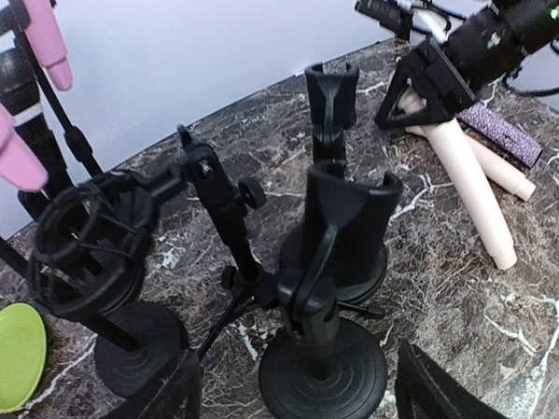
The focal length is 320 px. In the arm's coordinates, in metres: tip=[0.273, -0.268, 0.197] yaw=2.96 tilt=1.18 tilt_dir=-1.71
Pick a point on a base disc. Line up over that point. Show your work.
Base disc: pixel (351, 393)
Where the gripper would land: (317, 412)
Offset right in the picture ~ 0.028 m
Offset up in the picture ~ 0.014 m
Picture right, in the arm's axes = (cos(yaw), sin(yaw)) = (cos(2.96), sin(2.96)) = (-0.984, 0.181)
Picture up, in the arm's axes = (-sin(yaw), cos(yaw)) = (-0.181, -0.984)
Move = offset right * picture right + offset up * picture up = 0.028 * (-0.984, 0.181) + 0.014 * (-0.181, -0.984) = (-0.030, -0.009) m
New position = tip + move = (0.273, -0.268) + (-0.030, -0.009) = (0.243, -0.277) m
Length of the move = sqrt((-0.030)**2 + (-0.009)**2) = 0.031 m
Already lined up (within 0.02 m)? 0.031 >= 0.02, so no
